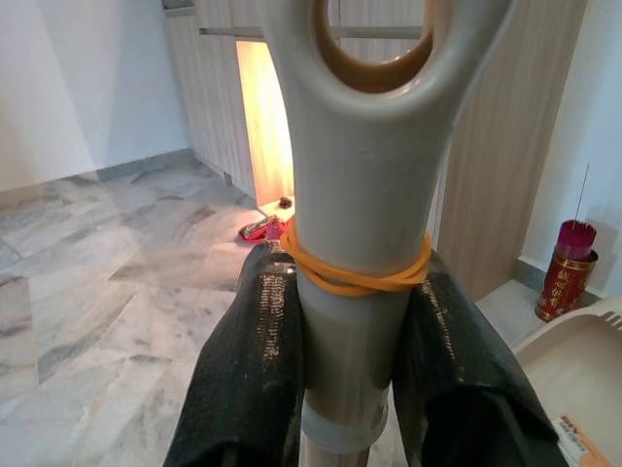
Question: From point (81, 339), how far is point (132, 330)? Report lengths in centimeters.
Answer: 14.6 centimeters.

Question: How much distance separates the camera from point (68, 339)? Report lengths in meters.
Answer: 1.169 meters.

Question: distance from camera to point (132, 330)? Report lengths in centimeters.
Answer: 119.0 centimeters.

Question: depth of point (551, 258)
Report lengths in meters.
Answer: 1.095 meters.

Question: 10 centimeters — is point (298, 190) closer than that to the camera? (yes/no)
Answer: Yes.

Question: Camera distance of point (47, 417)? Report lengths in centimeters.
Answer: 95.4 centimeters.

